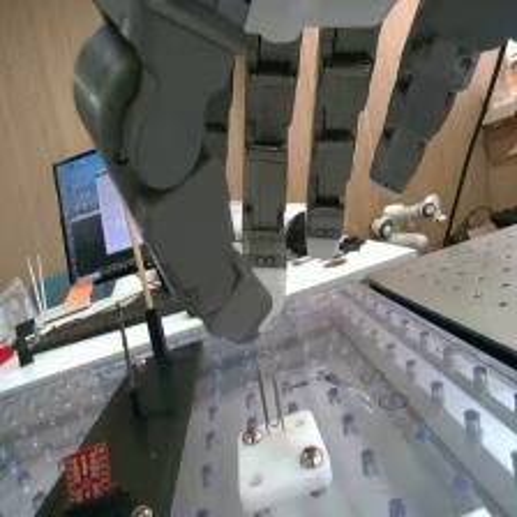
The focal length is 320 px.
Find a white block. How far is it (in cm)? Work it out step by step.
Pixel: (282, 467)
Endpoints: (239, 475), (324, 445)
Span in the image = √((324 − 239)² + (475 − 445)²) = 90 px
True span ≈ 3.9 cm
Distance from the camera = focal length × true span / span in the image = 320 × 3.9 / 90 = 13.9 cm
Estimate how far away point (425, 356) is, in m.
0.194
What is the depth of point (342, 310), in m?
0.303
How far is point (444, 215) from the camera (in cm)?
253.6
